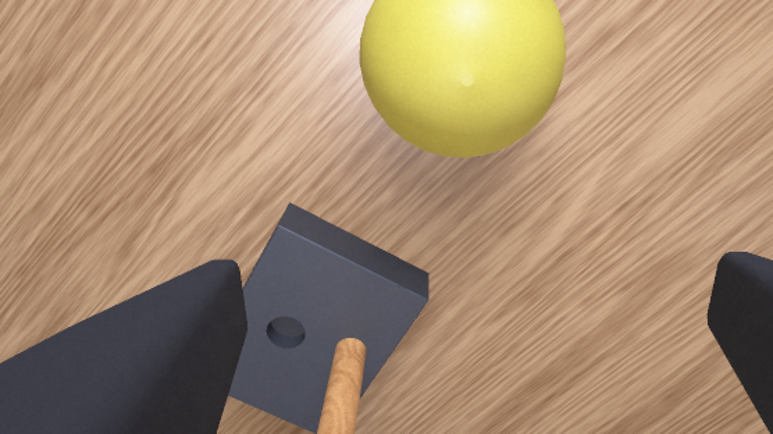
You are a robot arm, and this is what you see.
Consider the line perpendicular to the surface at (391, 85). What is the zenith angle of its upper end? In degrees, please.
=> 42
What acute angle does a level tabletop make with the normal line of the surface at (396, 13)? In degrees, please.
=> 39
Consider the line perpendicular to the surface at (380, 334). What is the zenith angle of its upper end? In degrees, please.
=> 0
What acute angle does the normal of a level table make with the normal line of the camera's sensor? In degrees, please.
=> 27
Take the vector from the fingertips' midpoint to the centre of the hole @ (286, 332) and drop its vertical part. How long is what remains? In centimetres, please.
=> 12
